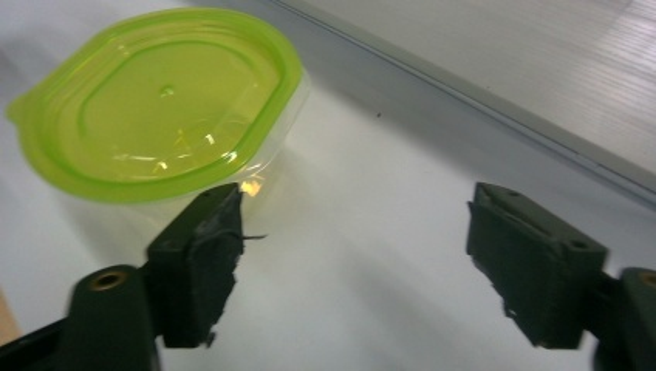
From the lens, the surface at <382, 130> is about 19.3 cm away.
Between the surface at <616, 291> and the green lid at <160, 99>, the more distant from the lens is the green lid at <160, 99>.
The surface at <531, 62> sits 19.3 cm from the camera.
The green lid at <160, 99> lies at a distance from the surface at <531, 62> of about 20.5 cm.
